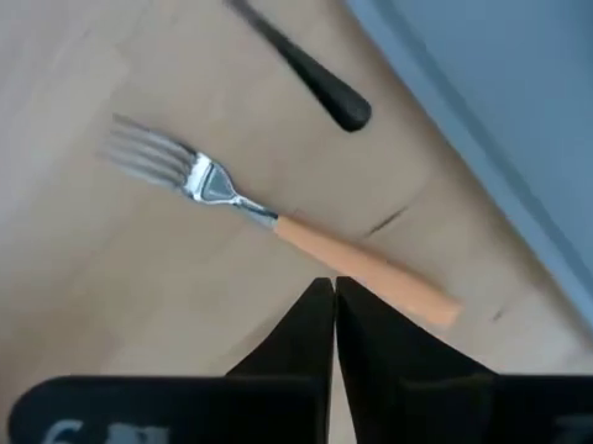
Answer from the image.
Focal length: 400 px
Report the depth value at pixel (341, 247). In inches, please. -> It's roughly 8.6 inches from the lens.
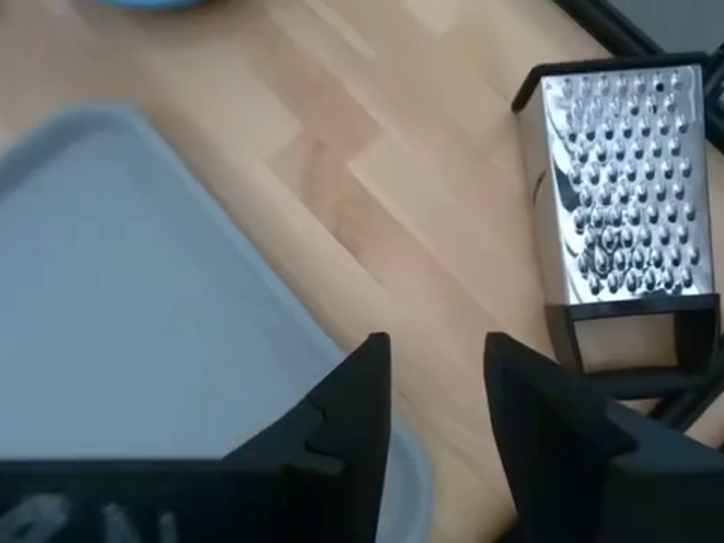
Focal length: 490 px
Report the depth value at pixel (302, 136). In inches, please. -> It's roughly 17.0 inches from the lens.
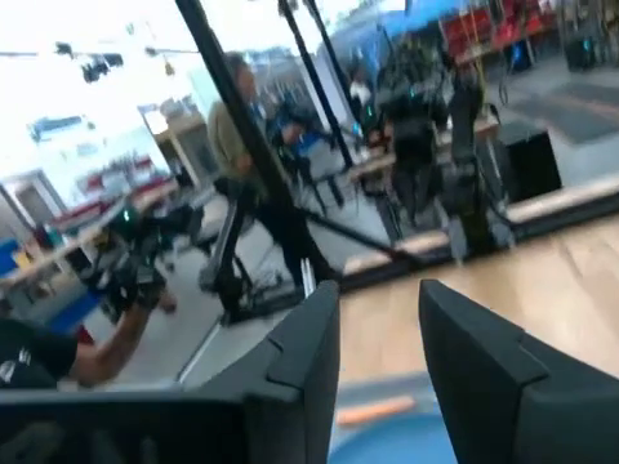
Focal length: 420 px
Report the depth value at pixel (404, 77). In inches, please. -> It's roughly 26.8 inches from the lens.
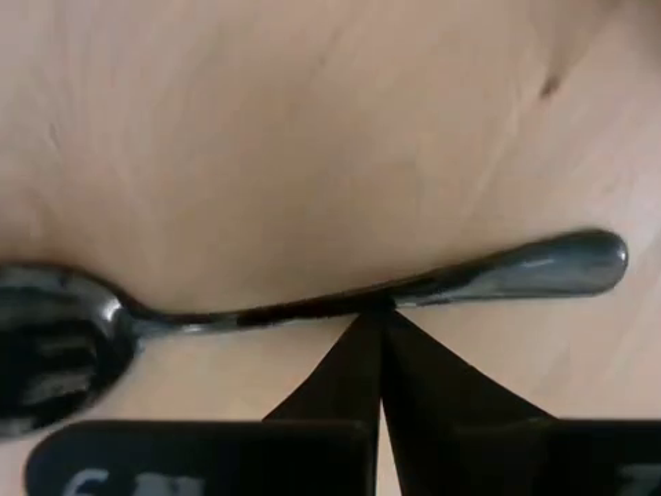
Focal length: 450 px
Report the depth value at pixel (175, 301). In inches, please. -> It's roughly 3.9 inches from the lens.
